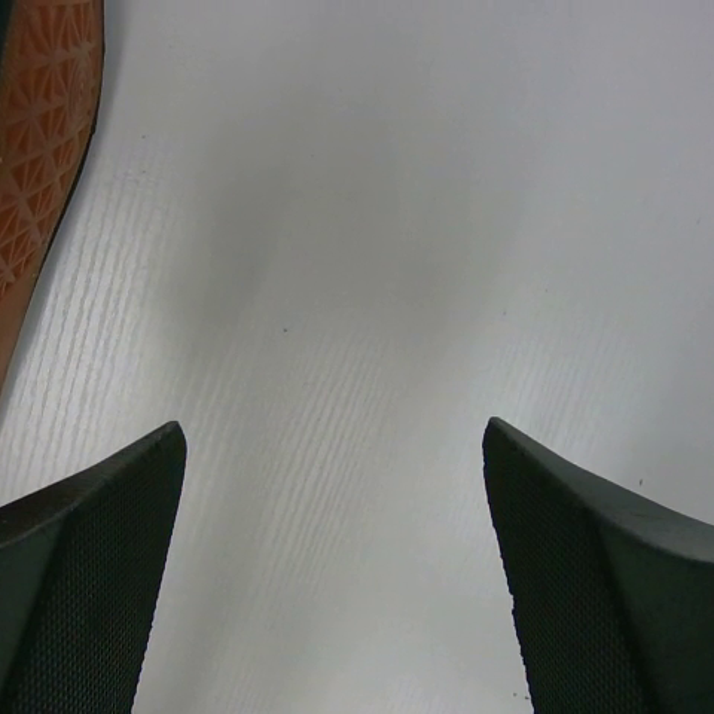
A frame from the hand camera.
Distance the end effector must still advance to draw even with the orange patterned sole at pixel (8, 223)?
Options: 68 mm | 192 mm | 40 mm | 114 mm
68 mm
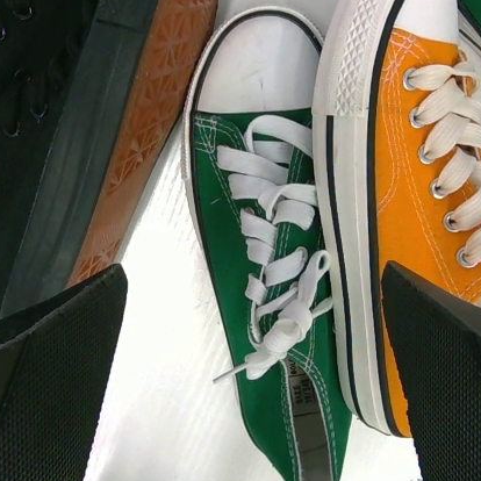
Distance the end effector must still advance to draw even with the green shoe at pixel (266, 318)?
17 mm.
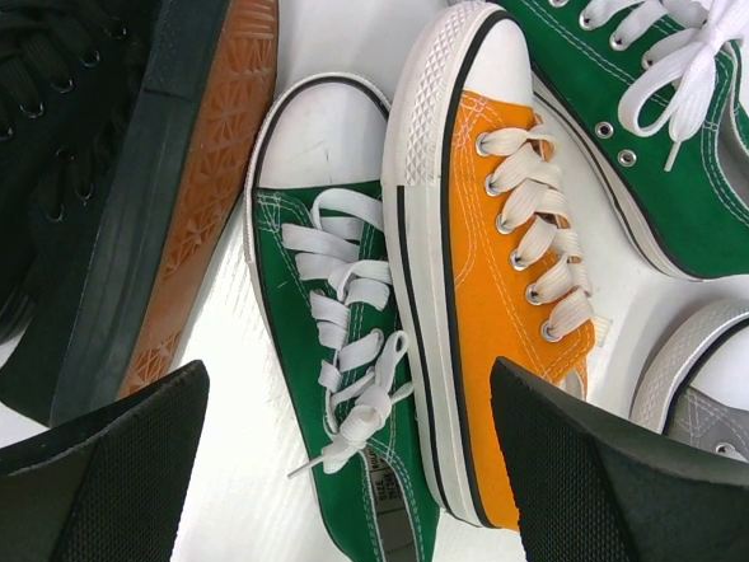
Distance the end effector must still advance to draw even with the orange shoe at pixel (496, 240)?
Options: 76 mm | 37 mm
76 mm
